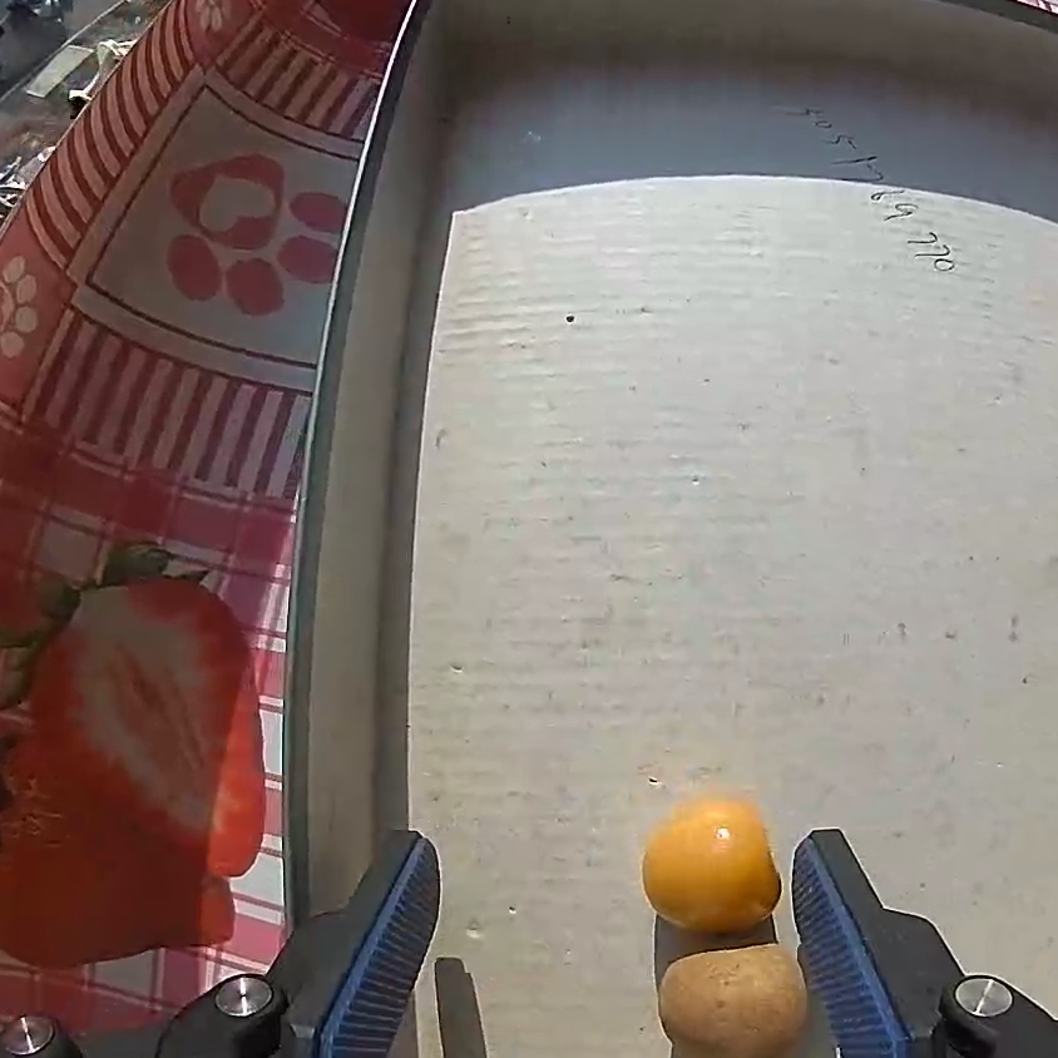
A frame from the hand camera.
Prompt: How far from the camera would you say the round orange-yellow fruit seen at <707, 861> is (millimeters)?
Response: That's 115 mm.

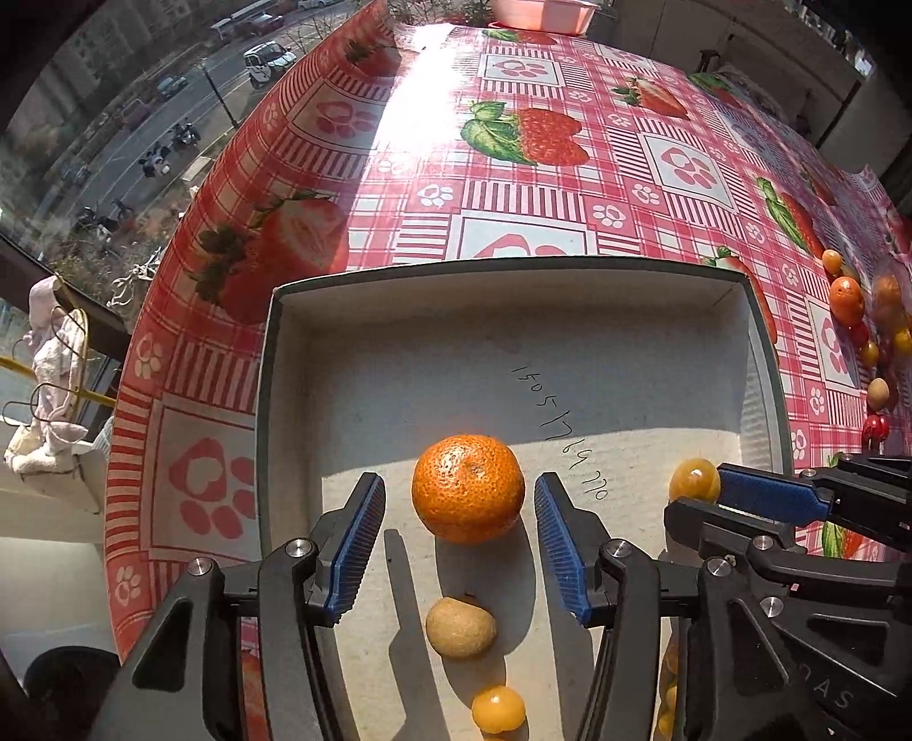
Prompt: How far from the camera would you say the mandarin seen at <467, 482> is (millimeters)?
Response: That's 101 mm.

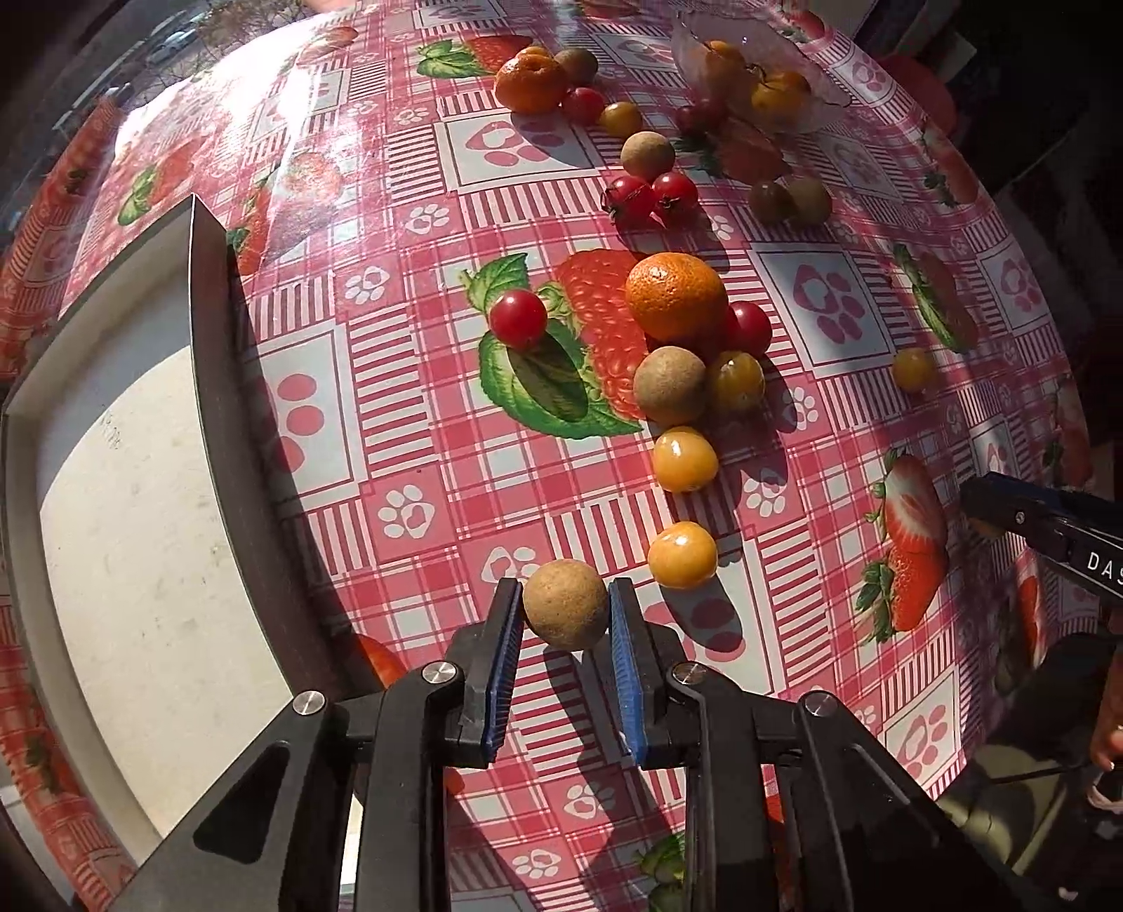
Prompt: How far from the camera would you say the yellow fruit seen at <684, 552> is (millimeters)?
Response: That's 128 mm.

